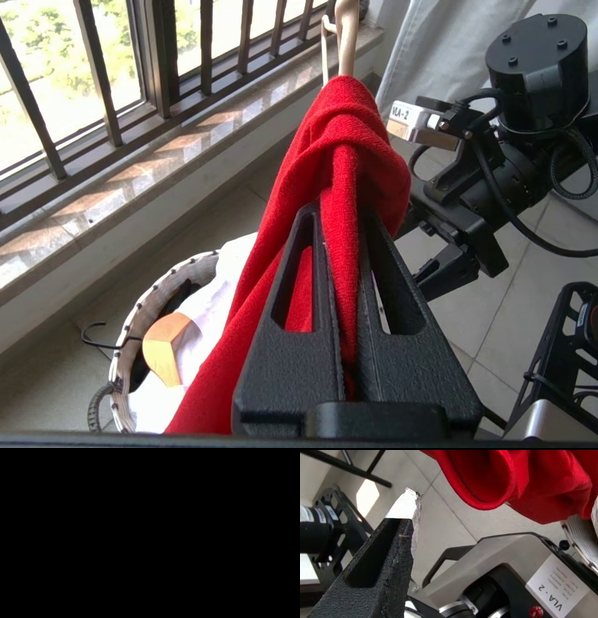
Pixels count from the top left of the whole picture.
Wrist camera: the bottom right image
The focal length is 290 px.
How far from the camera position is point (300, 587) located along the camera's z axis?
1.34 meters

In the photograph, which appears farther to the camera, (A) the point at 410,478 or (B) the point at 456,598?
(A) the point at 410,478

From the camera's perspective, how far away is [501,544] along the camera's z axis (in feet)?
2.21

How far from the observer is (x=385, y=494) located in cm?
143.9

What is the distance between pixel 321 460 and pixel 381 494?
35.1 centimetres

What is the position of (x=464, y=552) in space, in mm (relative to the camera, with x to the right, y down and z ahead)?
(45, 49, 776)

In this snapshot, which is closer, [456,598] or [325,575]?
[325,575]

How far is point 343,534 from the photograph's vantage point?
0.57 meters

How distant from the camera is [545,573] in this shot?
1.935 ft

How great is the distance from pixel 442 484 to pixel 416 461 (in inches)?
8.45

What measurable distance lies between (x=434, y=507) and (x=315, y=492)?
0.92 meters

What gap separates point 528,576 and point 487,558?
0.12 m

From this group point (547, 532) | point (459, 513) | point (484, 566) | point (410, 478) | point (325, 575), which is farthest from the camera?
point (410, 478)

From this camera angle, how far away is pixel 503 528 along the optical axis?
0.97 metres

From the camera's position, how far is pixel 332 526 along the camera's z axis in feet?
1.83

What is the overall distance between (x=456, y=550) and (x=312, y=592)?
900mm

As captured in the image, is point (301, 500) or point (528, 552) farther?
point (301, 500)

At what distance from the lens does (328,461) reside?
1183mm

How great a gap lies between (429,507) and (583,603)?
80.2cm

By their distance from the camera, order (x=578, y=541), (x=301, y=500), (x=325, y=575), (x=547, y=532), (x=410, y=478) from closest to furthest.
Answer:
1. (x=578, y=541)
2. (x=325, y=575)
3. (x=547, y=532)
4. (x=410, y=478)
5. (x=301, y=500)

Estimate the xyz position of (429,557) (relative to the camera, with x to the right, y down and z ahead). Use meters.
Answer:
(-0.074, 0.092, 1.197)

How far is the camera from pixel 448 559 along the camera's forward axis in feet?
2.68

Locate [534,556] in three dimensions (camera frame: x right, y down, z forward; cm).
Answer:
(18.6, 4.9, 60.9)
